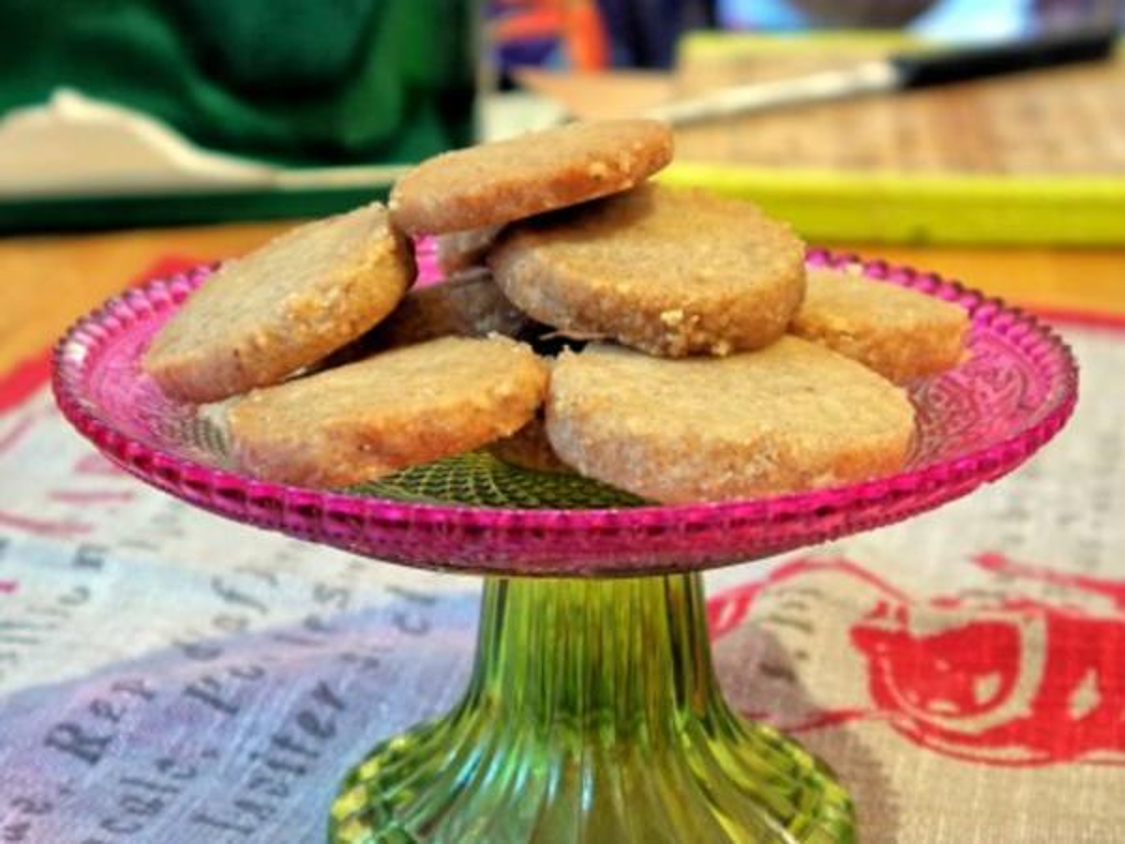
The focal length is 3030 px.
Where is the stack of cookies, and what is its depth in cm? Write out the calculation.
Location: (561, 334)
Opposite edges: (167, 323), (960, 346)
Span in the image = √((960 - 167)² + (346 - 323)²) = 793 px
Physical span ≈ 13.6 cm
Distance from the camera = focal length · physical span / span in the image = 3030 · 13.6 / 793 = 52.0 cm
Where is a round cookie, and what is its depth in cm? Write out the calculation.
Location: (724, 421)
Opposite edges: (548, 417), (912, 424)
Span in the image = √((912 - 548)² + (424 - 417)²) = 364 px
Physical span ≈ 6.0 cm
Distance from the camera = focal length · physical span / span in the image = 3030 · 6.0 / 364 = 49.9 cm
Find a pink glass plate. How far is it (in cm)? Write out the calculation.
Location: (580, 542)
Opposite edges: (107, 452), (1067, 415)
Span in the image = √((1067 - 107)² + (452 - 415)²) = 961 px
Physical span ≈ 15.8 cm
Distance from the camera = focal length · physical span / span in the image = 3030 · 15.8 / 961 = 49.8 cm
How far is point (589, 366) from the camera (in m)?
0.511
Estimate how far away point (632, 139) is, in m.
0.525
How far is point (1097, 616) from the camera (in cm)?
68.6
